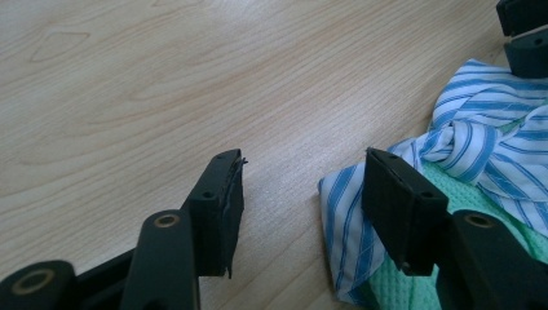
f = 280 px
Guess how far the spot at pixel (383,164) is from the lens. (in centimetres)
8.3 centimetres.
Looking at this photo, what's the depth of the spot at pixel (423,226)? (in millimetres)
68 millimetres.
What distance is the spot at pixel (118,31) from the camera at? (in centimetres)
15.2 centimetres.
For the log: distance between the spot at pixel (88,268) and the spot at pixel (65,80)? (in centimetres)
9.2 centimetres.
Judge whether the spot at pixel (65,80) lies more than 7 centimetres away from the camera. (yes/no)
Yes.
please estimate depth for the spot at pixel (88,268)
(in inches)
4.3 inches.
